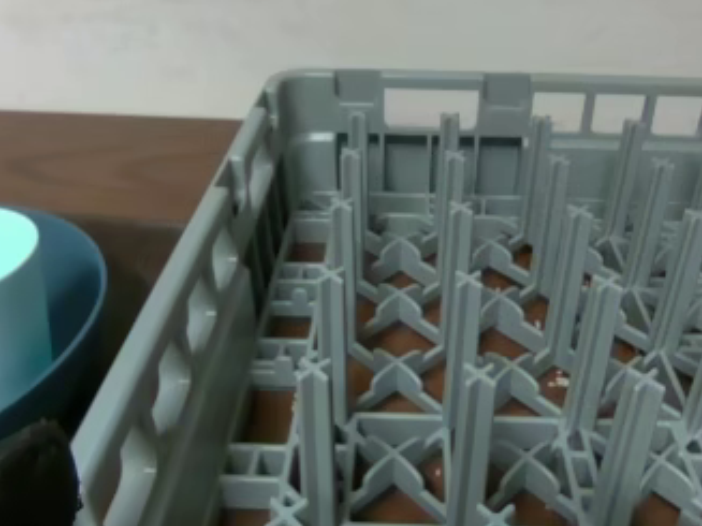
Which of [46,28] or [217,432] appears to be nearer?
[217,432]

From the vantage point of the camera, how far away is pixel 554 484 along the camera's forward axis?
26.7 centimetres

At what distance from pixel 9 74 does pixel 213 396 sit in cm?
47.5

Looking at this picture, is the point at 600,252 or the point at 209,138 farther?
the point at 209,138

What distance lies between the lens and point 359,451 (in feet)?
0.954

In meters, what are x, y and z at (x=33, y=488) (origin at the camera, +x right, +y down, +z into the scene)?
(-0.040, 0.028, 0.092)

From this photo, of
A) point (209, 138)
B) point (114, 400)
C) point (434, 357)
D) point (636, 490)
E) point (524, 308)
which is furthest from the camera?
point (209, 138)

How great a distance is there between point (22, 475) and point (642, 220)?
0.352 m

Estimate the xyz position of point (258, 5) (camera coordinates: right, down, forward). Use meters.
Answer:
(-0.073, -0.207, 0.556)

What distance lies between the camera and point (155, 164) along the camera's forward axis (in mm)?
548

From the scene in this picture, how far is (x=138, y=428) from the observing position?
0.212 meters

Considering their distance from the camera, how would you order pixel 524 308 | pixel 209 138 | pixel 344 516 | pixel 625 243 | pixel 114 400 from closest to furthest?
1. pixel 114 400
2. pixel 344 516
3. pixel 524 308
4. pixel 625 243
5. pixel 209 138

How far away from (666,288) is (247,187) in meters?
0.207

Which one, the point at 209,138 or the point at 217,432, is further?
the point at 209,138

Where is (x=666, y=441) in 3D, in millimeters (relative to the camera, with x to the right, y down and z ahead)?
(135, 76, 292)

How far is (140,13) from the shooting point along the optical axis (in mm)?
575

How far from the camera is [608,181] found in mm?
428

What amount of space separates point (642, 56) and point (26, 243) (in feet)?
1.514

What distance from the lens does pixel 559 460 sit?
0.927ft

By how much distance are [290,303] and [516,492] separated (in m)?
0.157

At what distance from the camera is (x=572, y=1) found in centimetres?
51.8

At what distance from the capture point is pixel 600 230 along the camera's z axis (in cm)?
42.6

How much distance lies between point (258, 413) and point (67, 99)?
424 mm
